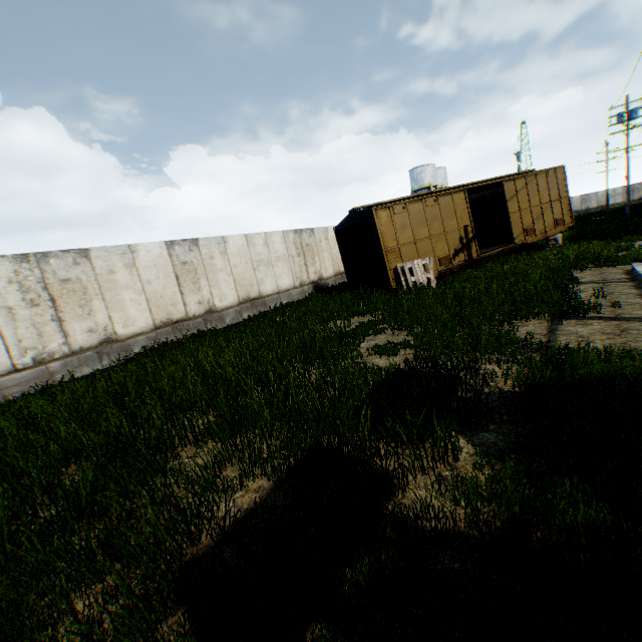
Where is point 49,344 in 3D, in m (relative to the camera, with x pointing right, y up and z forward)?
(-7.52, -0.65, 8.89)

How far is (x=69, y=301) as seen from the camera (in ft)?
30.4

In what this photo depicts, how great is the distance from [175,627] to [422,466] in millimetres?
2248

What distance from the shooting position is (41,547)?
110 inches

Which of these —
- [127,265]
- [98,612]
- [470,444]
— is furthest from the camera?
[127,265]

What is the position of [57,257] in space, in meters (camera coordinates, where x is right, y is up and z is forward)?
(-7.45, 1.80, 9.09)

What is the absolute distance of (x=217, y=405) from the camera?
5.19 metres

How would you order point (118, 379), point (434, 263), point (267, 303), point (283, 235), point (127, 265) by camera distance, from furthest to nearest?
point (283, 235) → point (267, 303) → point (434, 263) → point (127, 265) → point (118, 379)

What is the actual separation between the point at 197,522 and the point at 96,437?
2626mm

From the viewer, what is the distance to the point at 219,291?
1313cm

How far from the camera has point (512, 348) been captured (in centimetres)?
542

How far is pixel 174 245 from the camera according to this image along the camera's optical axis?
11.7 metres

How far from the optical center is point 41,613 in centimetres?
245

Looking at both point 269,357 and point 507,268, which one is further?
point 507,268

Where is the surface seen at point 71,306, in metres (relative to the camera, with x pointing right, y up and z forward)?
(-7.23, 0.42, 9.30)

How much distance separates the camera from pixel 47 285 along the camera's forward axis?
8.89 metres

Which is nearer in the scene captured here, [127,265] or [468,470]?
[468,470]

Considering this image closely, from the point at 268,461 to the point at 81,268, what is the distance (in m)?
9.28

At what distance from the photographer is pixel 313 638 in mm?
1803

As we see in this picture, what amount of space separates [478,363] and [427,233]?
946 centimetres

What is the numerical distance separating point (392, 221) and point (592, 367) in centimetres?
987

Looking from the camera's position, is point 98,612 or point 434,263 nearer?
point 98,612

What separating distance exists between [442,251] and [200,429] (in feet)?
41.0
